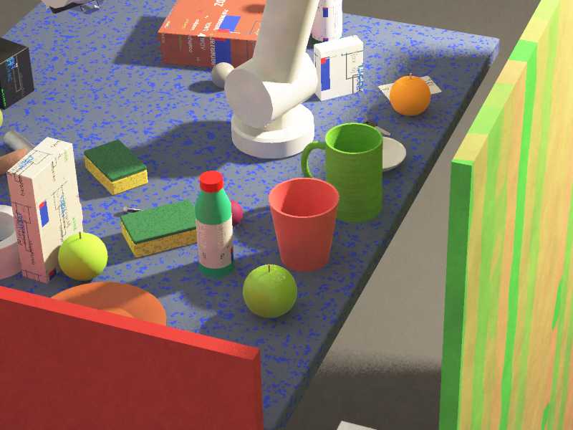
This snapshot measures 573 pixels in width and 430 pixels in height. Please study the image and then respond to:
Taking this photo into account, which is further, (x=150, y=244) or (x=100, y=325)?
(x=150, y=244)

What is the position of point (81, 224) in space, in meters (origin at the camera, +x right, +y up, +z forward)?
(-0.274, -0.013, 2.020)

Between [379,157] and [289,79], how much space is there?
206 millimetres

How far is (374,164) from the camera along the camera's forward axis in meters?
2.031

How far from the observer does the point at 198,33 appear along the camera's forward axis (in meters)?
2.410

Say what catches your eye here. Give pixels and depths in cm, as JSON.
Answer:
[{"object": "sponge", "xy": [115, 167], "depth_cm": 214.8}, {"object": "cup", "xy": [299, 231], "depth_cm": 193.8}]

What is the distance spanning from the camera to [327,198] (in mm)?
1989

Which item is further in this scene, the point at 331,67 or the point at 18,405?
the point at 331,67

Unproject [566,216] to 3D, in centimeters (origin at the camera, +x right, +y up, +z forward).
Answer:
(38.4, -0.1, 207.2)

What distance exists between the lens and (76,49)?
8.184ft

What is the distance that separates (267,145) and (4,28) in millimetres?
1975

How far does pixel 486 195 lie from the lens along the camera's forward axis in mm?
1519

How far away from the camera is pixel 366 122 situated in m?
2.282

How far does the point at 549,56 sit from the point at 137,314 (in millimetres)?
609

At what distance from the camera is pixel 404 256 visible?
3.132 m

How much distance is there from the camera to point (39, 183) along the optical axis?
190.2 cm

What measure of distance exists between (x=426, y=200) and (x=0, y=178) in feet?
4.337

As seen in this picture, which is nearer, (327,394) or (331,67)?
(331,67)
